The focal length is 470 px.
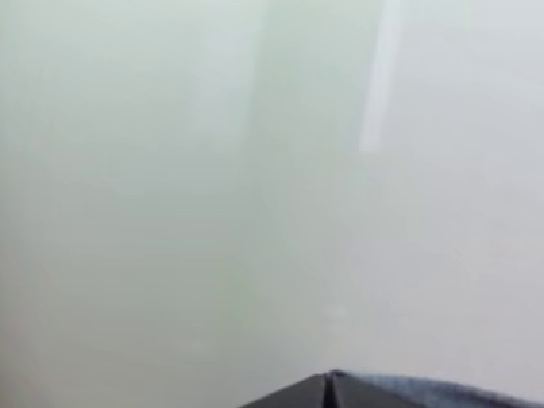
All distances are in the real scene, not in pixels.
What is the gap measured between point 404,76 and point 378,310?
24.7 centimetres

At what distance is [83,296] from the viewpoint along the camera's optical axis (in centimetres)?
57.7

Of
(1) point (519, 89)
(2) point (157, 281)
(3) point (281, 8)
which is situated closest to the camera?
(1) point (519, 89)

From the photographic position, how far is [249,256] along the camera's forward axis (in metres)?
0.509

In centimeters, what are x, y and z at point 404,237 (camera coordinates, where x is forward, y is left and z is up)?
(46.3, -13.5, -3.3)

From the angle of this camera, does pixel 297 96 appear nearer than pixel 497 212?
No

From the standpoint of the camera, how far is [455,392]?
0.455 m

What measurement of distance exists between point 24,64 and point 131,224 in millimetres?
301

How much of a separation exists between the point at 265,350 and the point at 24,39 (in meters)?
0.550

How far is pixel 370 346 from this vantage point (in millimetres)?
478

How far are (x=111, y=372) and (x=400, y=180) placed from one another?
44.3cm

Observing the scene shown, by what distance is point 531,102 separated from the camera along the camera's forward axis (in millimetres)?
421

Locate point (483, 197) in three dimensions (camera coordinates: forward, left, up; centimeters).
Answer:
(43.8, -21.3, 1.0)

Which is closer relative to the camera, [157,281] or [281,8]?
[281,8]

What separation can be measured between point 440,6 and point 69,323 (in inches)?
23.85

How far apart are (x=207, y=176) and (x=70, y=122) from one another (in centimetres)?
21.4

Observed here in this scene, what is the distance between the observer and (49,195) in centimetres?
58.2

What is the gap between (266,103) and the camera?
1.622 ft

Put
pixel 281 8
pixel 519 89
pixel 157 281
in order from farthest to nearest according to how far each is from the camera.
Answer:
pixel 157 281 → pixel 281 8 → pixel 519 89

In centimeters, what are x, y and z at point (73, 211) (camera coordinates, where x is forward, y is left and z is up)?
(57.2, 26.0, -0.4)

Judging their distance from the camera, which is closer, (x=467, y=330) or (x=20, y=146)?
(x=467, y=330)

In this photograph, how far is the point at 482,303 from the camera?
1.453 ft

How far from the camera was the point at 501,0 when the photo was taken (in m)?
0.423
